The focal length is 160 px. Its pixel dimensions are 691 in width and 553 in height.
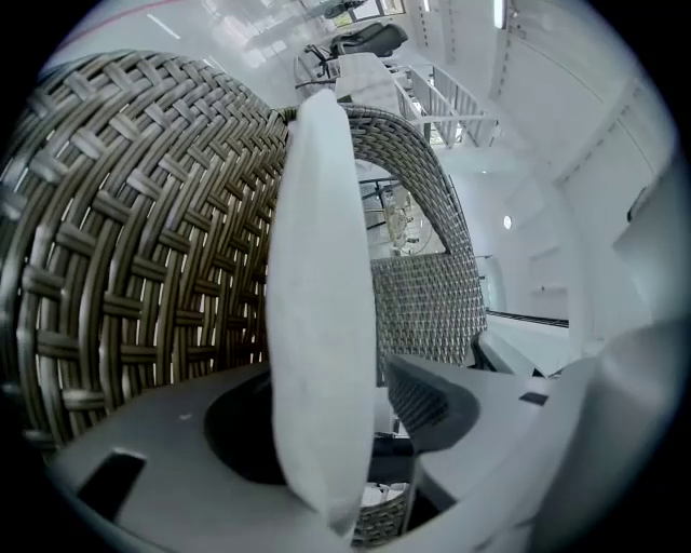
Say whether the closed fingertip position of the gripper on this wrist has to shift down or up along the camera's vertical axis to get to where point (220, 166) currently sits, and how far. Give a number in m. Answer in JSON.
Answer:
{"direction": "up", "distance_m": 0.115}

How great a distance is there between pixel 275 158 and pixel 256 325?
0.446 ft

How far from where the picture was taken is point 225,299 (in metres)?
0.078

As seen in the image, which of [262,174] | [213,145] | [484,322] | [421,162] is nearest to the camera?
[213,145]

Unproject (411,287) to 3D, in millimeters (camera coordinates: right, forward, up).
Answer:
(129, 296, -26)

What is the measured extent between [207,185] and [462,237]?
384 millimetres

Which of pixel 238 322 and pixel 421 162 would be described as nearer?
pixel 238 322

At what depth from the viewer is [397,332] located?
0.281 meters

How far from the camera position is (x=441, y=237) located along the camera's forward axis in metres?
0.286

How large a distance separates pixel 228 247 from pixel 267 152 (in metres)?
0.087

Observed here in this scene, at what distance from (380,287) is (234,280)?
0.848ft

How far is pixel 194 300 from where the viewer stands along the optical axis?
0.201 ft

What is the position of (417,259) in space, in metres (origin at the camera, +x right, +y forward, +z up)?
(0.142, 0.299, 0.028)

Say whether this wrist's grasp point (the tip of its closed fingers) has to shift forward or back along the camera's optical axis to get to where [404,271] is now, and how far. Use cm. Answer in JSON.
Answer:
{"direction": "forward", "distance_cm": 19.0}

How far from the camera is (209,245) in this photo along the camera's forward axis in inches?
2.75

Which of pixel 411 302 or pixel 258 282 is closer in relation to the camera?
pixel 258 282

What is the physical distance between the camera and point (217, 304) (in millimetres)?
73

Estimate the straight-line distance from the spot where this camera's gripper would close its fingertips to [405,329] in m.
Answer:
0.205

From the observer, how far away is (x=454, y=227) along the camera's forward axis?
27.9 centimetres

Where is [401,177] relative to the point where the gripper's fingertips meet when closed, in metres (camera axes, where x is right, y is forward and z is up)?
(0.084, 0.124, 0.210)

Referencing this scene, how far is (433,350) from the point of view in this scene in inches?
10.24

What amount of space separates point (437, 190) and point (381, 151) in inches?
5.10

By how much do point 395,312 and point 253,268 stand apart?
260 mm

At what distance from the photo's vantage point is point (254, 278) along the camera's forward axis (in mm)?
100

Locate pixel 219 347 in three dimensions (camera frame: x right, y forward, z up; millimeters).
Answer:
(-67, 71, -39)

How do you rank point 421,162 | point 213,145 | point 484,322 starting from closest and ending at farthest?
point 213,145 → point 421,162 → point 484,322

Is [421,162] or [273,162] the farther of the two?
[421,162]
